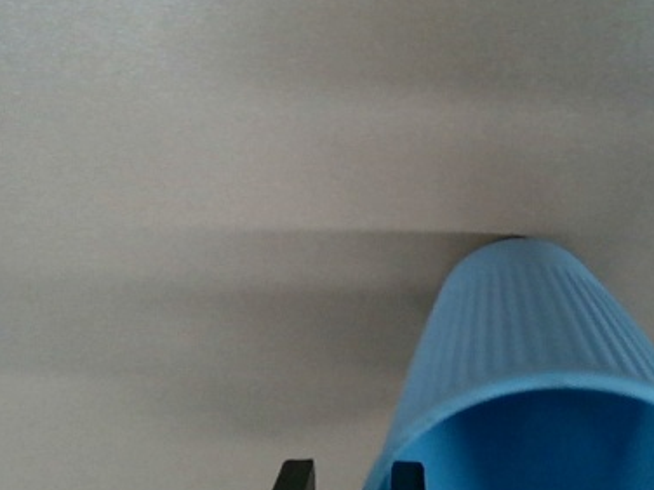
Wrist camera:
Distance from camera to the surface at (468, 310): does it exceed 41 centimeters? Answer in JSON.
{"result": false}
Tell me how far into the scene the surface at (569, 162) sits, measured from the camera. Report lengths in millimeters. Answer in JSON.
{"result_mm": 213}
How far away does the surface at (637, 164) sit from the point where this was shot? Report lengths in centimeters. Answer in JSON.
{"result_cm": 21.2}
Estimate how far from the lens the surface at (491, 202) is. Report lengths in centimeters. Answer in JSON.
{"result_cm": 21.8}
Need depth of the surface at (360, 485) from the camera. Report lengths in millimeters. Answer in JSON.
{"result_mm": 257}
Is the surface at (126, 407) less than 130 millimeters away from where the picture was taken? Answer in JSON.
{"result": false}
